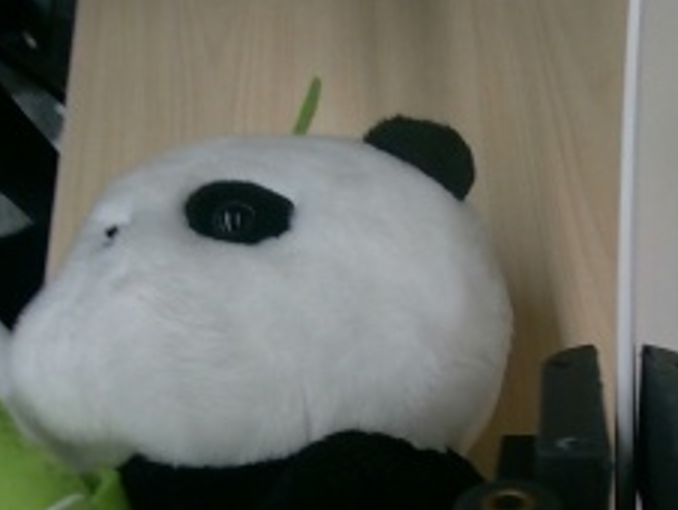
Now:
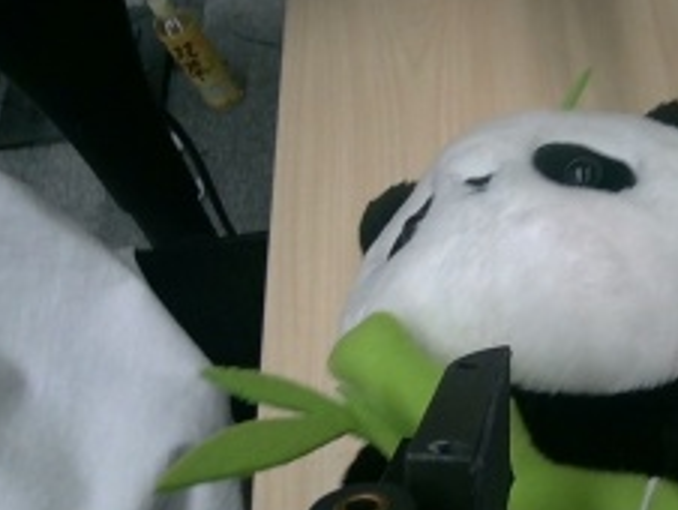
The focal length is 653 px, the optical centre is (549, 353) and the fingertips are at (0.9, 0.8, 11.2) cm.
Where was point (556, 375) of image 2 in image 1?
[170, 449]
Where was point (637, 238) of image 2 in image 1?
[254, 301]
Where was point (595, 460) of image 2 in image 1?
out of view
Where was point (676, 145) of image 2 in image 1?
[359, 179]
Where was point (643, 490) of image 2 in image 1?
out of view
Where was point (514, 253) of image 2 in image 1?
[106, 326]
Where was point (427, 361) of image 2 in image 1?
[36, 437]
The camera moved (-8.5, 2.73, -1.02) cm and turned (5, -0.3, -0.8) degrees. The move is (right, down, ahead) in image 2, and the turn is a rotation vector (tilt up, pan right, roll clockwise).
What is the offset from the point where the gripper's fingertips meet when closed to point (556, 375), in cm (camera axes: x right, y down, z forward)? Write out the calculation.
In image 1: (170, 449)
Lens distortion: small
Without the rotation = (170, 449) rotated by (-5, 0.3, 0.8) degrees = (167, 502)
Shift in x = 167 - 556 = -389 px
Pixels from centre = 167 - 549 = -382 px
Depth = (focal length * move right - pixels from centre * move ahead) / shift = (653 * (-8.5) - (-382) * (-1.02)) / (-389) = (-5550.5 - 389.64) / (-389) = -5940.14 / (-389) = 15.3 cm
Right of the camera = (x - centre x) * depth / focal length = (556 - 549) * 15.3 / 653 = 0.2 cm
Down from the camera = (y - centre y) * depth / focal length = (375 - 353) * 15.3 / 653 = 0.5 cm
From the fingertips = (right, down, depth) - fingertips = (0.2, 0.5, 15.3) - (0.9, 0.8, 11.2) = (-0.7, -0.3, 4.1) cm
Between the fingers? no
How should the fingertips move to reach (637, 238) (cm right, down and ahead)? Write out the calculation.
In image 1: (254, 301)
Lens distortion: small
Without the rotation = (254, 301) rotated by (-5, 0.3, 0.8) degrees = (259, 354)
Shift in x = 259 - 637 = -378 px
Pixels from centre = 259 - 549 = -290 px
Depth = (focal length * move right - pixels from centre * move ahead) / shift = (653 * (-8.5) - (-290) * (-1.02)) / (-378) = (-5550.5 - 295.8) / (-378) = -5846.3 / (-378) = 15.5 cm
Right of the camera = (x - centre x) * depth / focal length = (637 - 549) * 15.5 / 653 = 2.1 cm
Down from the camera = (y - centre y) * depth / focal length = (238 - 353) * 15.5 / 653 = -2.7 cm
From the fingertips = (right, down, depth) - fingertips = (2.1, -2.7, 15.5) - (0.9, 0.8, 11.2) = (1.2, -3.5, 4.3) cm
Between the fingers? no
